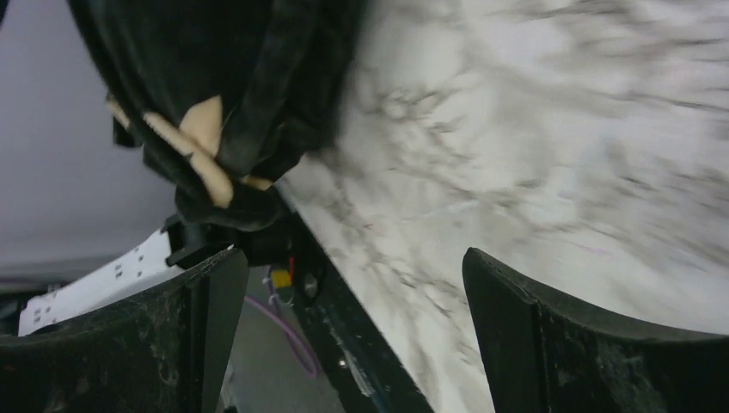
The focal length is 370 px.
Estimate how far from the lens pixel (589,43) is. Roughly is fine. 21 centimetres
Estimate how far from the lens pixel (456,242) is. Roughly is fine. 29 centimetres
Estimate how far from the lens pixel (49,102) is. Roughly is fine. 54 centimetres
Estimate how far from the lens pixel (517,275) is. Roughly is fine. 11 centimetres
Estimate how far from the lens pixel (677,144) is. Roughly is fine. 18 centimetres
